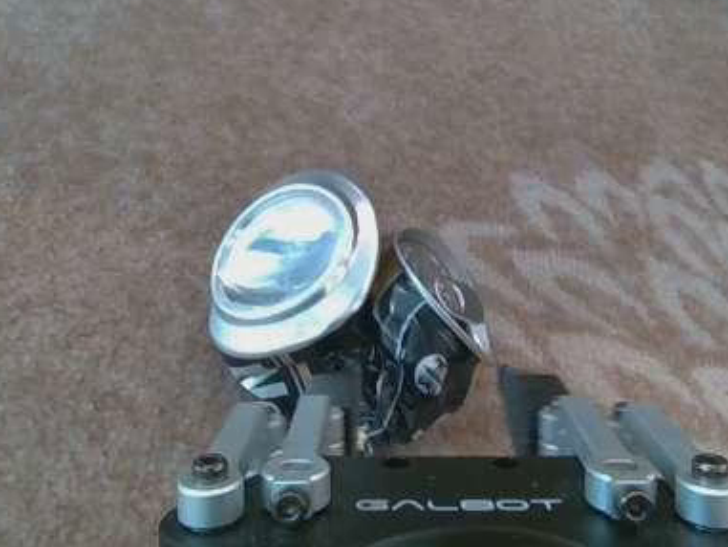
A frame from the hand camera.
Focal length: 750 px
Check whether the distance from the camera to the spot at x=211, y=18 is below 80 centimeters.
yes
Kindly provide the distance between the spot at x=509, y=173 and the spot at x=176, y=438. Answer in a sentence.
They're about 21.1 centimeters apart.
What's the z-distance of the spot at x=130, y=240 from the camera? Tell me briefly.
Looks like 27.0 centimeters.
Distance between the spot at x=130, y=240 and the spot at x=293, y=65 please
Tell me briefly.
Roughly 14.7 centimeters.
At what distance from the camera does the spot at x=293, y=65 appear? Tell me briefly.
Roughly 37.4 centimeters.
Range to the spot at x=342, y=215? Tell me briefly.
Maybe 21.3 centimeters.
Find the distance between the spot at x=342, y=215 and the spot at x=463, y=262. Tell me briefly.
Best guess: 11.2 centimeters.
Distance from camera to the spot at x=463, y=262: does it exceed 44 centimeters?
no
